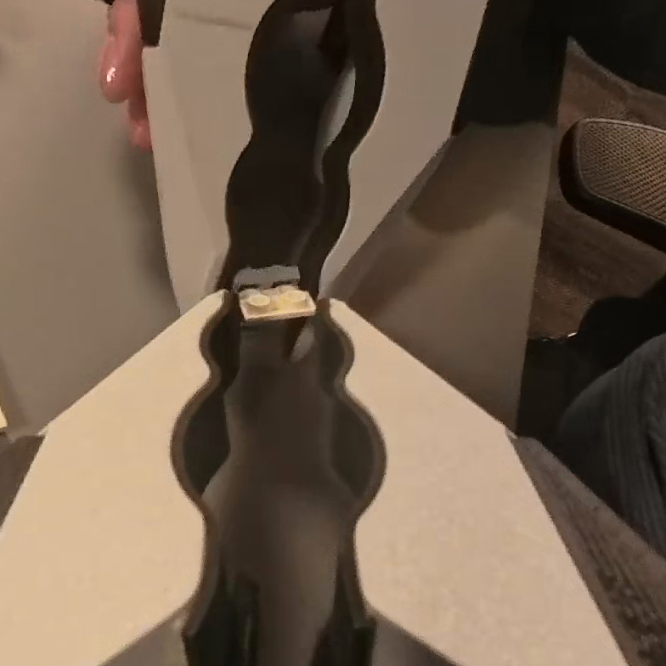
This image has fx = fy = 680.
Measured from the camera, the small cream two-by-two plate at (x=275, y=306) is six inches away.
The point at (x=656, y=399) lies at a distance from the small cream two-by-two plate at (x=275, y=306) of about eight inches.
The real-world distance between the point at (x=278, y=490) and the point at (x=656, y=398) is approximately seven inches.
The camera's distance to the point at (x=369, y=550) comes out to three inches.
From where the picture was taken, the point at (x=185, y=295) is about six inches away.
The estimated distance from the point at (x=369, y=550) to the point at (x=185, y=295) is four inches.
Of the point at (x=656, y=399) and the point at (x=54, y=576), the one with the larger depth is the point at (x=656, y=399).
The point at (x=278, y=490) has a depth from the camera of six inches.
